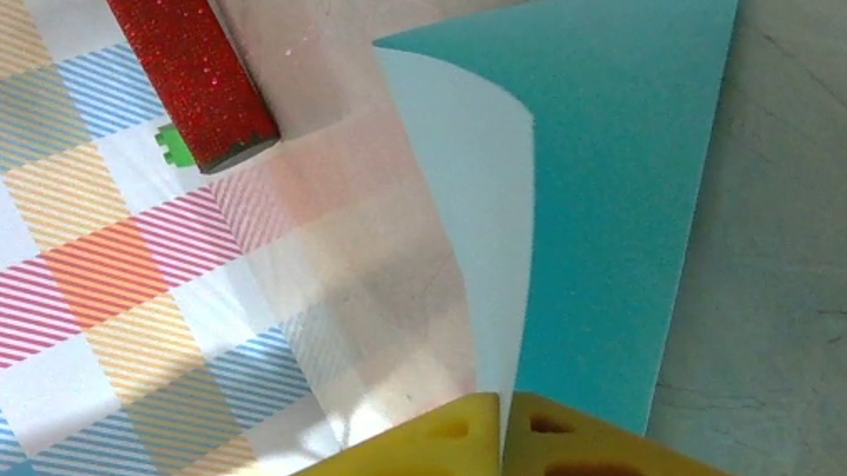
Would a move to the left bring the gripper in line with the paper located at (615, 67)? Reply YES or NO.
NO.
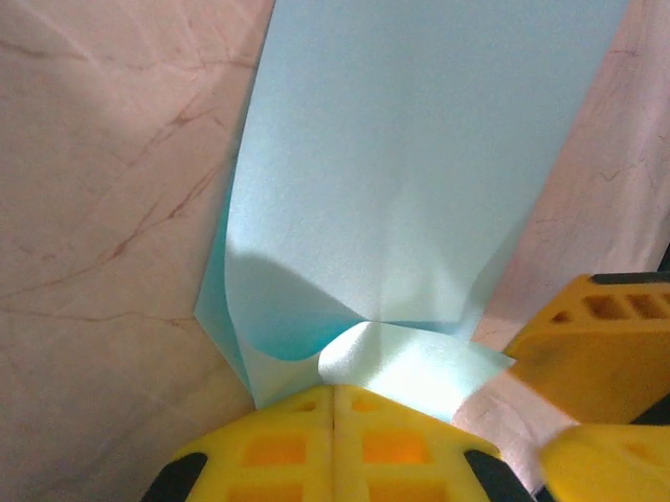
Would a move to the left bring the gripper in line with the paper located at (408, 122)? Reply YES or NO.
NO.
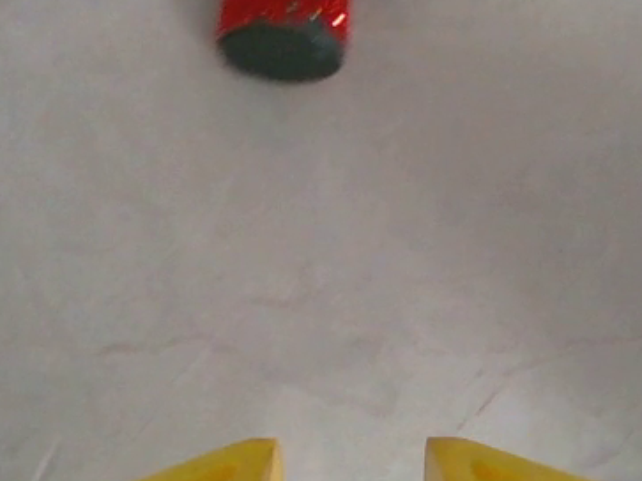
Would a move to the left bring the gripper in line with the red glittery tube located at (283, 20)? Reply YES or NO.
YES.
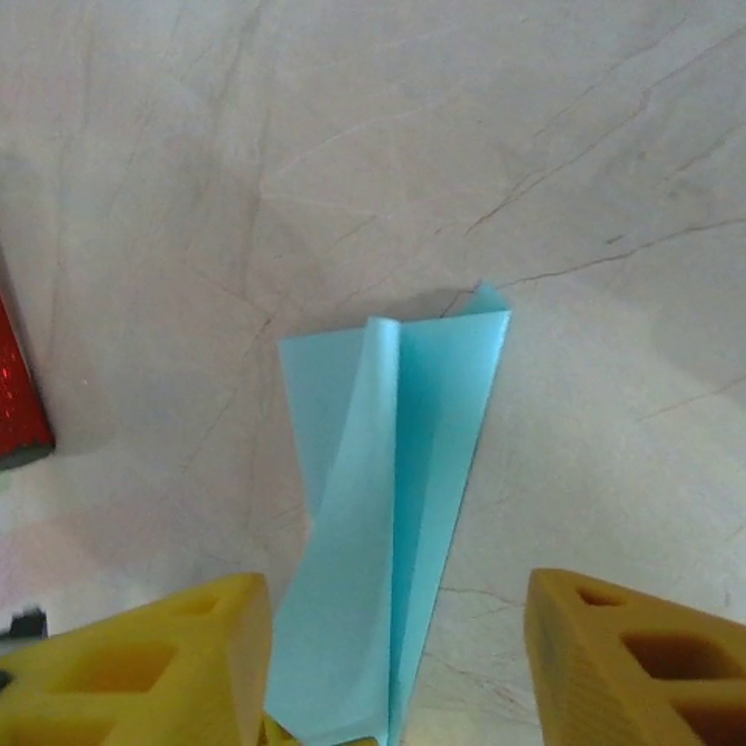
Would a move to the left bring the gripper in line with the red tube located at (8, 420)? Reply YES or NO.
YES.
